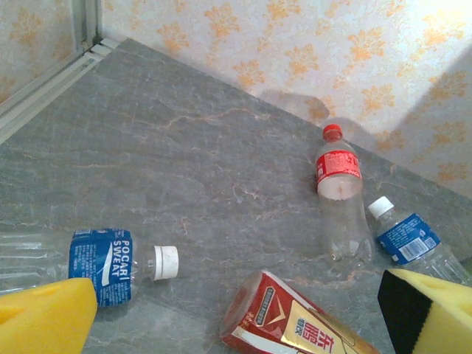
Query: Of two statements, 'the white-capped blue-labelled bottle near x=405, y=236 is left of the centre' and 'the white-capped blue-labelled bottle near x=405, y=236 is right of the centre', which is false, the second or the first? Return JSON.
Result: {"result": "the first"}
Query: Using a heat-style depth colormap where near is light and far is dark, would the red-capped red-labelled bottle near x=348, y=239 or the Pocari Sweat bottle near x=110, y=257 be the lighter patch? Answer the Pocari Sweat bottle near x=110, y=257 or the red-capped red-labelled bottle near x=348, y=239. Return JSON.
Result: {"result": "the Pocari Sweat bottle"}
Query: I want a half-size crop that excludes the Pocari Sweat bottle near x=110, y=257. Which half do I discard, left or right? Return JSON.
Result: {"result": "left"}
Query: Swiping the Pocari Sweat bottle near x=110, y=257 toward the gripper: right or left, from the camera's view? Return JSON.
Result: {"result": "right"}
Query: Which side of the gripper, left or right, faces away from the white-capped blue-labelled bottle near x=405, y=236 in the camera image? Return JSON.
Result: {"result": "left"}
